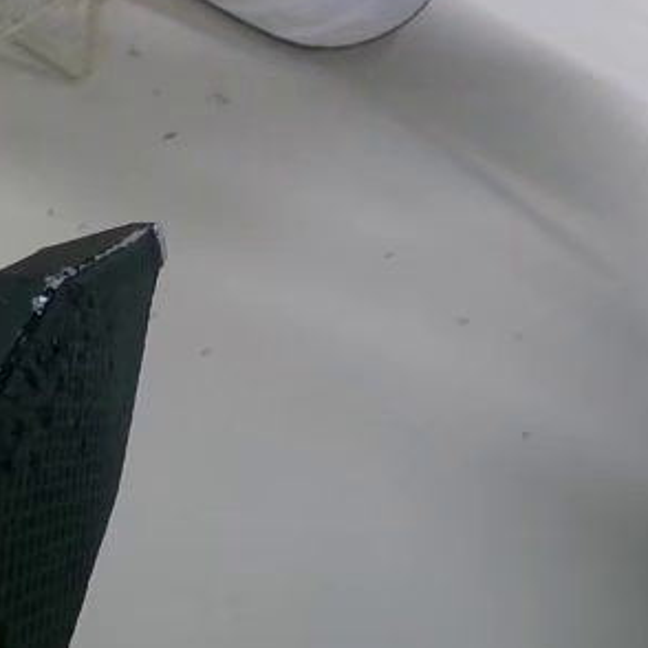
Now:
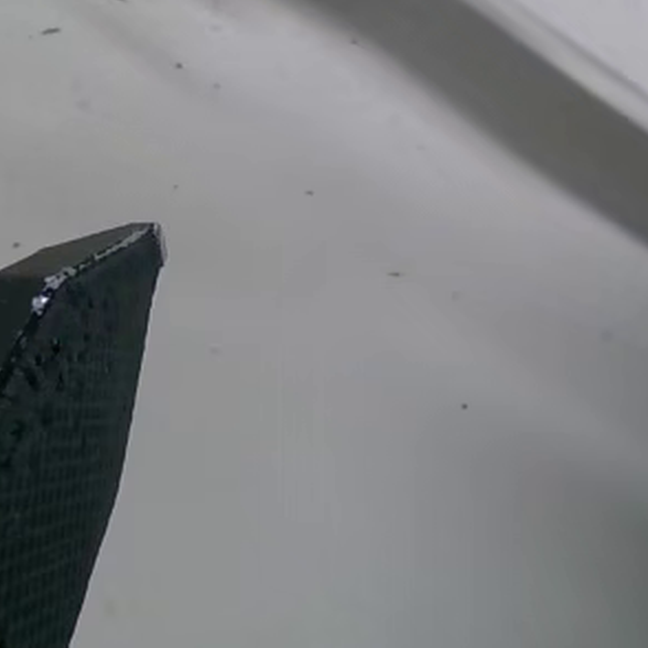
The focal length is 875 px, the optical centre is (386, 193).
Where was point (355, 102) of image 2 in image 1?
[427, 169]
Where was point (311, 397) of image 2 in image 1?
[391, 428]
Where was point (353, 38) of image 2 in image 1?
[424, 111]
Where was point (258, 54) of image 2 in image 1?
[342, 134]
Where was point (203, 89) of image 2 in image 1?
[296, 170]
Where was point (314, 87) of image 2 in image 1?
[390, 159]
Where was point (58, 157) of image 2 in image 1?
[181, 240]
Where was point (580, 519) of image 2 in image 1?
[631, 528]
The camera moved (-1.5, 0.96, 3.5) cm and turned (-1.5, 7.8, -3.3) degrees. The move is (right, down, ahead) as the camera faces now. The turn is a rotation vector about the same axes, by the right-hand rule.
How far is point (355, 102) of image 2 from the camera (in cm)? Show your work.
In image 1: (427, 169)
Lens distortion: small
Without the rotation = (427, 169) rotated by (1.5, -7.8, 3.3) degrees = (310, 145)
Shift in x = 310 - 355 = -45 px
Pixels from centre = 310 - 386 = -76 px
Depth = (focal length · move right - pixels from centre · move ahead) / shift = (875 · (-1.5) - (-76) · 3.5) / (-45) = (-1312.5 - (-266)) / (-45) = -1046.5 / (-45) = 23.3 cm
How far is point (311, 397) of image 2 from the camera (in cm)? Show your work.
In image 1: (391, 428)
Lens distortion: small
Without the rotation = (391, 428) rotated by (1.5, -7.8, 3.3) degrees = (259, 402)
Shift in x = 259 - 311 = -52 px
Pixels from centre = 259 - 386 = -127 px
Depth = (focal length · move right - pixels from centre · move ahead) / shift = (875 · (-1.5) - (-127) · 3.5) / (-52) = (-1312.5 - (-444.5)) / (-52) = -868 / (-52) = 16.7 cm
